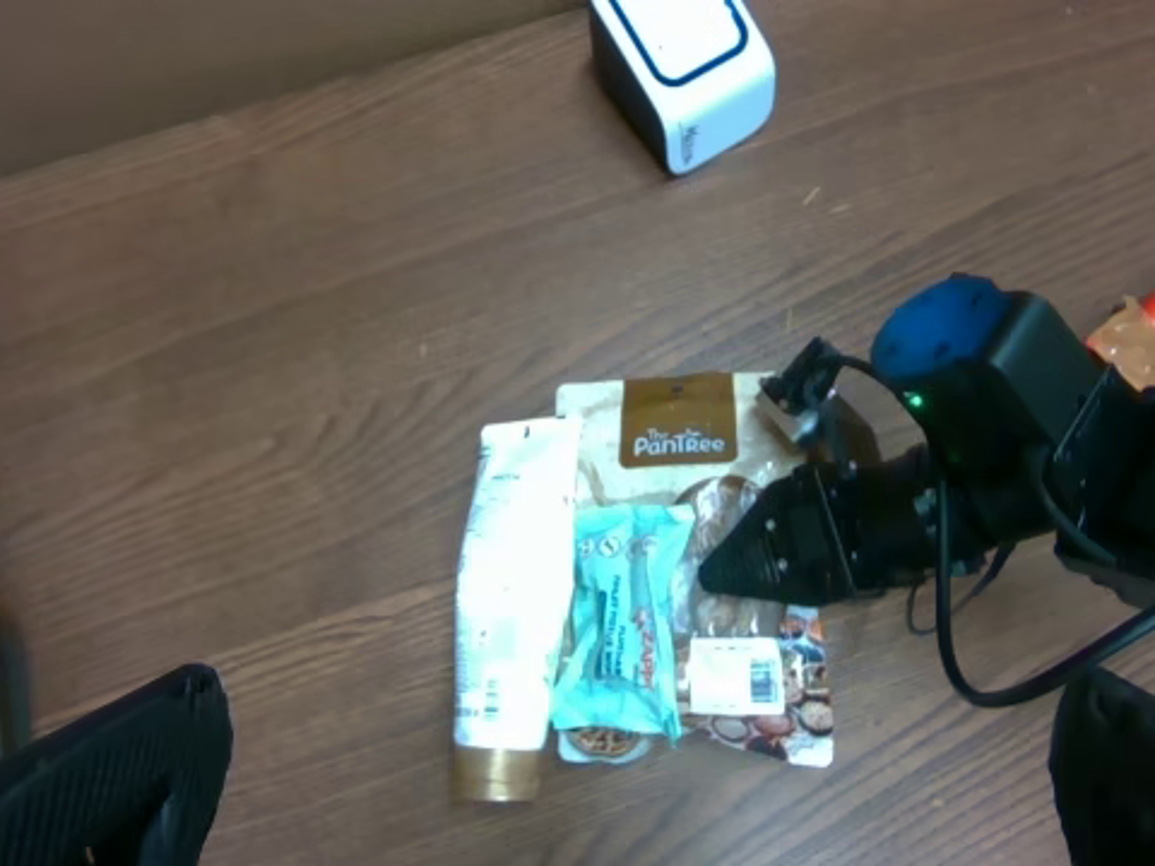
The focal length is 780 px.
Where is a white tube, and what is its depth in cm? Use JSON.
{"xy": [516, 552], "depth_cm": 44.8}
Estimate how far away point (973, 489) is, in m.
0.333
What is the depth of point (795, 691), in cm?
42.6
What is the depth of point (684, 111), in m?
0.501
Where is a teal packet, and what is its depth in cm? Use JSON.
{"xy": [617, 686], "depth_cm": 41.6}
